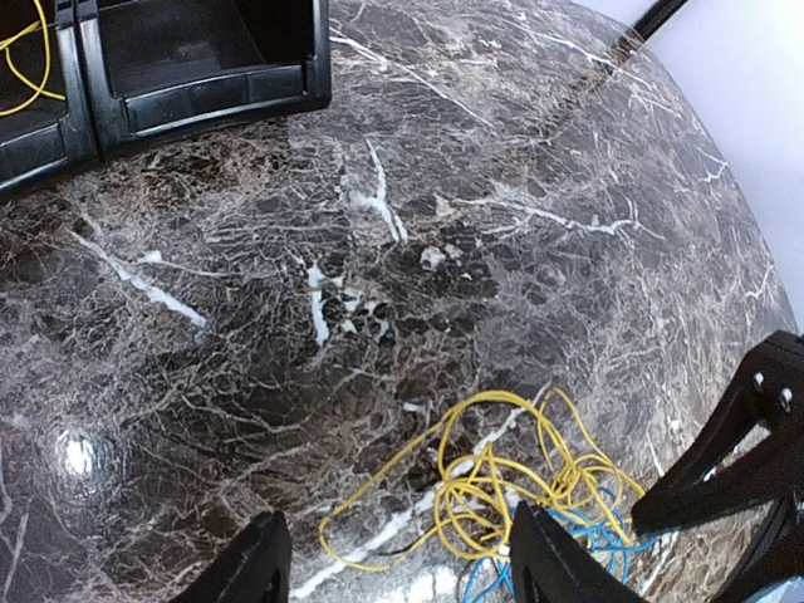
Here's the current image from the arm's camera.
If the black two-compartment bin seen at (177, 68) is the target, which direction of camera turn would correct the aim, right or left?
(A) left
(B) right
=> A
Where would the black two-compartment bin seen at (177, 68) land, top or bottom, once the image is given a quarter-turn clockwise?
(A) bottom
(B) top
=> B
